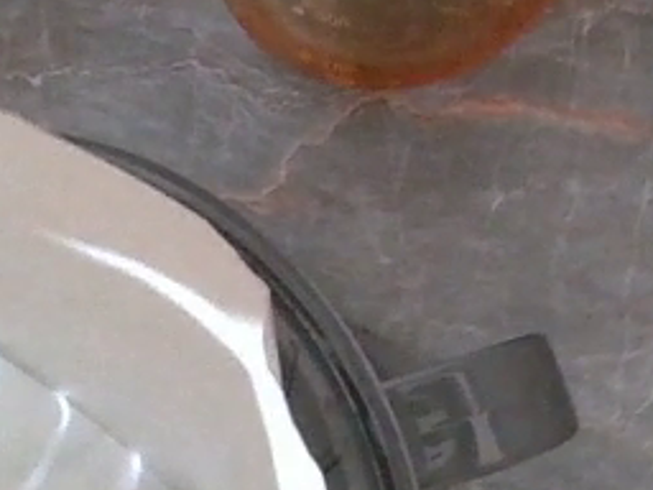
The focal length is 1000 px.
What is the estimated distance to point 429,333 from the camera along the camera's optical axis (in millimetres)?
275

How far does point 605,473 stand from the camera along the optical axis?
263 mm

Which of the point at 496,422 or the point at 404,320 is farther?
the point at 404,320

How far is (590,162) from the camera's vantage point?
10.75 inches

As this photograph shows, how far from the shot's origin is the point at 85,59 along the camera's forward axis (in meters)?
0.301

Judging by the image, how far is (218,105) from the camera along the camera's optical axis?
0.293 m

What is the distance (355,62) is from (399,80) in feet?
0.042

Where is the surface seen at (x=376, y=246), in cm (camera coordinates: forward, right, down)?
(28.0, 1.4, 0.0)

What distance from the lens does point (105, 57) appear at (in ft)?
0.986

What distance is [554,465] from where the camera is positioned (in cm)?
26.5

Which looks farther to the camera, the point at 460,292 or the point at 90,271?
the point at 460,292

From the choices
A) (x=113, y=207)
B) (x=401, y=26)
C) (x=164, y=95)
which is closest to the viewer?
(x=113, y=207)

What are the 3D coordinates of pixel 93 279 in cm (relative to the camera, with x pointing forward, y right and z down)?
(10.5, -2.5, 0.4)

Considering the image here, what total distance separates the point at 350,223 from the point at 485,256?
0.128 feet

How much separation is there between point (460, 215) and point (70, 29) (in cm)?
13.1

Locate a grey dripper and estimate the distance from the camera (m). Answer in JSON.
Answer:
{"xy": [366, 432], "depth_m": 0.112}

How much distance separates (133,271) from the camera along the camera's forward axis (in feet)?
0.325

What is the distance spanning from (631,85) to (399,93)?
64 millimetres
